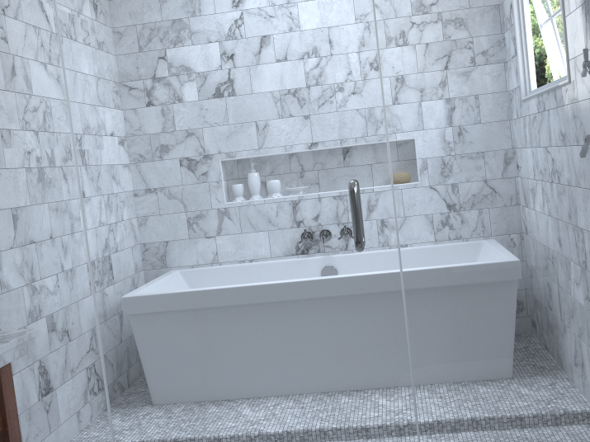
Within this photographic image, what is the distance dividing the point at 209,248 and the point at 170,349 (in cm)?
111

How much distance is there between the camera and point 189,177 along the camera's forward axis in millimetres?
6133

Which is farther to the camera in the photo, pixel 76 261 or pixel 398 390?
pixel 76 261

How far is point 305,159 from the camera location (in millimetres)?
6158

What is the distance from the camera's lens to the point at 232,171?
244 inches

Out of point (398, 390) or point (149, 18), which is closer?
point (398, 390)

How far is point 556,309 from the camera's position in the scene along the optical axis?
5.17m

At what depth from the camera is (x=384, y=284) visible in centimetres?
499

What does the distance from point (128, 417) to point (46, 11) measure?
11.0ft

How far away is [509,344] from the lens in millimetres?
4997

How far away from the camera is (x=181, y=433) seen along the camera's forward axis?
4.58 m

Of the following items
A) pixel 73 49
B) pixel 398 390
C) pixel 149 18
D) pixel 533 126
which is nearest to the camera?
pixel 398 390

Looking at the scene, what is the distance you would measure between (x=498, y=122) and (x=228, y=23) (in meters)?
2.52

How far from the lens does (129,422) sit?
4872 millimetres

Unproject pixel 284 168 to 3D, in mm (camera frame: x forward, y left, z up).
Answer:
(6152, 90, 441)

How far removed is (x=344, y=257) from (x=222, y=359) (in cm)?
134

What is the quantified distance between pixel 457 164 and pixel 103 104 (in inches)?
119

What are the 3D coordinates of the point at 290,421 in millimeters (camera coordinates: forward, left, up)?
(4503, 30, -1231)

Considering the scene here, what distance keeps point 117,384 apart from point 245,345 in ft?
3.54

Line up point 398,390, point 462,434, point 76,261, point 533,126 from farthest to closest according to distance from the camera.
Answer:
1. point 533,126
2. point 76,261
3. point 398,390
4. point 462,434

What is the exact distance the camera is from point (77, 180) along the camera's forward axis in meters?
5.10

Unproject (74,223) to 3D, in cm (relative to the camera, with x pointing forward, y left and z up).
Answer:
(544, 163, -2)

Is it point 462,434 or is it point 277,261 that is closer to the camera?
point 462,434
